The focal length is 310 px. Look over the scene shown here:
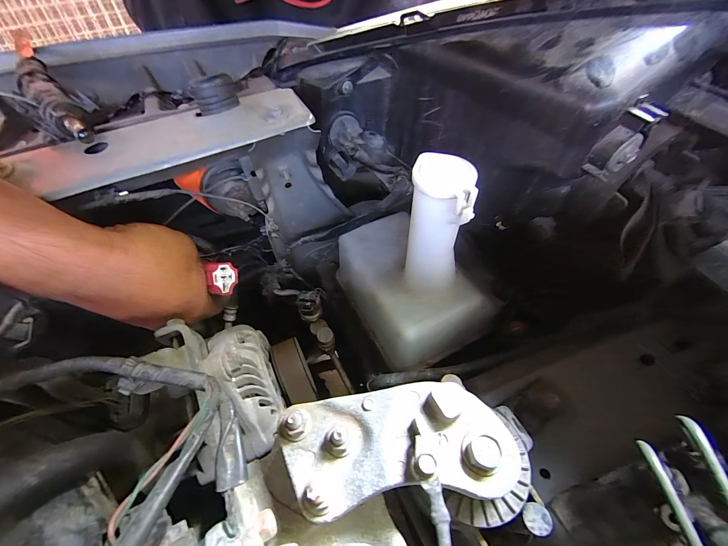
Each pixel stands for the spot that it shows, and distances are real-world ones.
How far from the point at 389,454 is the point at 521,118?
0.233 m

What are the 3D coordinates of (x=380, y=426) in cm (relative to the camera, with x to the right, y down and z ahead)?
(1.1, 9.6, 19.7)

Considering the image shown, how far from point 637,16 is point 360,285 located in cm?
28.0

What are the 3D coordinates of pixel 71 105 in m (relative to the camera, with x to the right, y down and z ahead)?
(-0.204, -0.117, 0.219)

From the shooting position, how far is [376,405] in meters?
0.205

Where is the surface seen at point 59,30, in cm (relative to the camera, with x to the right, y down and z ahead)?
(-147.1, -116.9, 151.3)

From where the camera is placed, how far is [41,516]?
142mm

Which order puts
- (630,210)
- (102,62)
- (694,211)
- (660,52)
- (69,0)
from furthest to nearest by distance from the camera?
(69,0)
(102,62)
(630,210)
(694,211)
(660,52)

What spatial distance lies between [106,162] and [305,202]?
20.2 centimetres

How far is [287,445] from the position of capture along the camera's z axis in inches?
7.88

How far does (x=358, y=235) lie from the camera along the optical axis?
35.2 centimetres

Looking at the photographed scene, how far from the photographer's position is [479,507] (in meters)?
0.189

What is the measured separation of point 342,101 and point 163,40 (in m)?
0.177

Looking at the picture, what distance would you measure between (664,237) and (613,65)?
0.389 feet

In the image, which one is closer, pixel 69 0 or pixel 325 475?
pixel 325 475

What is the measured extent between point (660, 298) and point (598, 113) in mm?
152

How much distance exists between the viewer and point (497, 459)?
177 mm

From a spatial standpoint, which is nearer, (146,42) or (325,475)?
(325,475)

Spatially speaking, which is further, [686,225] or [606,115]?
[686,225]

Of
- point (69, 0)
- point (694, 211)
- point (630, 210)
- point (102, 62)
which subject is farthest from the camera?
point (69, 0)

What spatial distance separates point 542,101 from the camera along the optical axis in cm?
19.9

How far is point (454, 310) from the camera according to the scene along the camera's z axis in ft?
0.940

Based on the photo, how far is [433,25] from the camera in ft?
0.791
